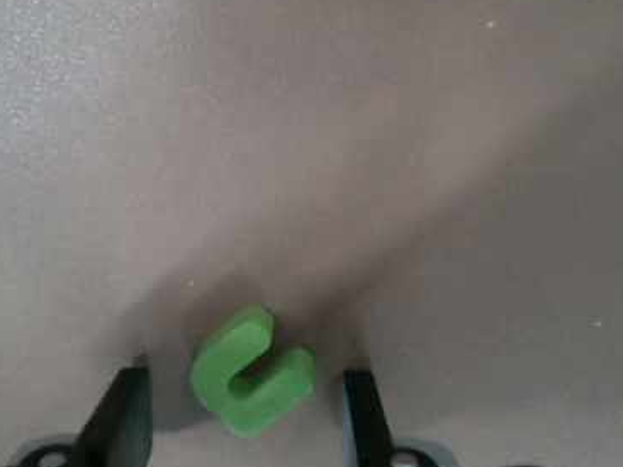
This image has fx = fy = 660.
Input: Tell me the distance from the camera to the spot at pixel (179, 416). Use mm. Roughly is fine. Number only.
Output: 163
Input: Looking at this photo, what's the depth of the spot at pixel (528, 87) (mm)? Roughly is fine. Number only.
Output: 132
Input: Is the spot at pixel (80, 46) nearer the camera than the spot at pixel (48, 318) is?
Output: yes
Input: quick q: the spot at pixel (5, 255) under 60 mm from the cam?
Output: no
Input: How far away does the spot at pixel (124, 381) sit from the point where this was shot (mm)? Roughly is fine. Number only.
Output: 152
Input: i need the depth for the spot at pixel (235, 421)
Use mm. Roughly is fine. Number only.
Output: 152
